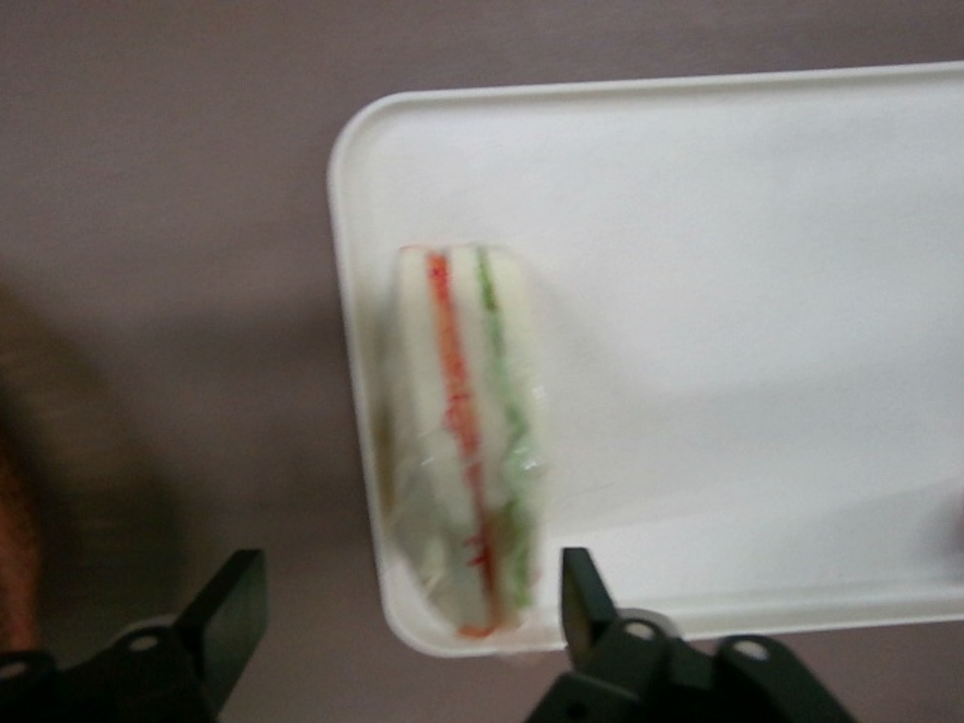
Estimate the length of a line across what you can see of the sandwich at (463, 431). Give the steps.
Physical size ≈ 15.3 cm
Edge pixels: (463, 246), (463, 634)
Size in the image = 634 − 246 = 388 px
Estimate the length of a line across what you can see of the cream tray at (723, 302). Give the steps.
Physical size ≈ 26.3 cm
Edge pixels: (643, 81), (673, 619)
Size in the image = √((673 − 643)² + (619 − 81)²) = 539 px
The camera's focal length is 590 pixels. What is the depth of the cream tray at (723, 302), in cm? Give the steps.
Depth = focal length × physical size ÷ size in the image = 590 × 26.3 ÷ 539 = 28.8 cm
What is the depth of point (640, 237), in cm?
25.4
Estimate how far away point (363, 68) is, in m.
0.234
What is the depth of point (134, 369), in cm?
26.5
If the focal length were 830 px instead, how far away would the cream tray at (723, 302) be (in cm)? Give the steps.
Depth = focal length × physical size ÷ size in the image = 830 × 26.3 ÷ 539 = 40.5 cm
